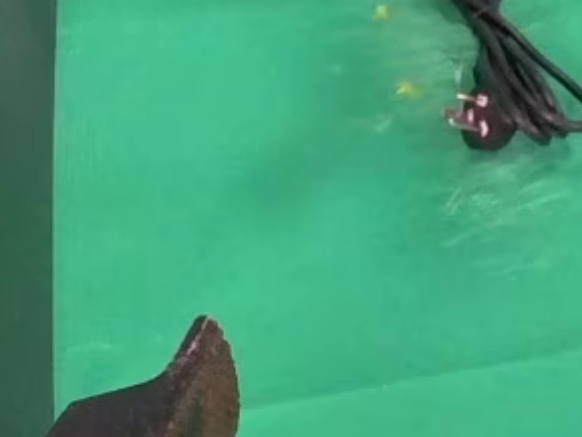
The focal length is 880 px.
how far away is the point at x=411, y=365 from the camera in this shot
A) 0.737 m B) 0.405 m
B) 0.405 m
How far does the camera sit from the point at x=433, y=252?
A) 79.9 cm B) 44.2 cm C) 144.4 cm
B) 44.2 cm
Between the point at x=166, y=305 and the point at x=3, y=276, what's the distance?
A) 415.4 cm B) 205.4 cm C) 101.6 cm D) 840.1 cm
C) 101.6 cm
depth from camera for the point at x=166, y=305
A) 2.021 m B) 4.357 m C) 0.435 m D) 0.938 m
C) 0.435 m
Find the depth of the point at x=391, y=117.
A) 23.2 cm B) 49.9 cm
B) 49.9 cm
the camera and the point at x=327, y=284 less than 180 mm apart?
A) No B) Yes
A) No
